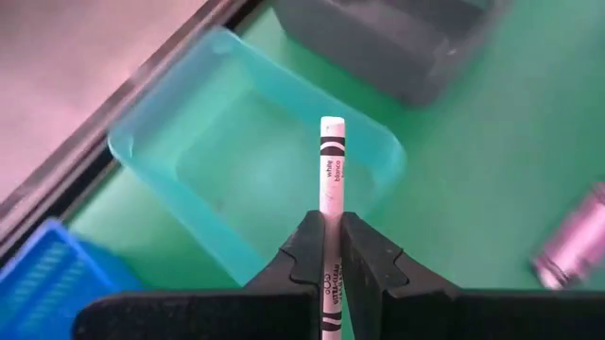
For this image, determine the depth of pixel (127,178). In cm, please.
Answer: Roughly 29.0 cm.
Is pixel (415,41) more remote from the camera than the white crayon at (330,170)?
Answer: yes
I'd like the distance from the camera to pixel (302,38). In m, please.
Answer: Approximately 0.293 m.
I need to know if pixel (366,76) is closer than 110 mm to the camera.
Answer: no
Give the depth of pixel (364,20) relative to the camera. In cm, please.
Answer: The depth is 20.4 cm.
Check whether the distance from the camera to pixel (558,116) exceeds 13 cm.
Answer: yes
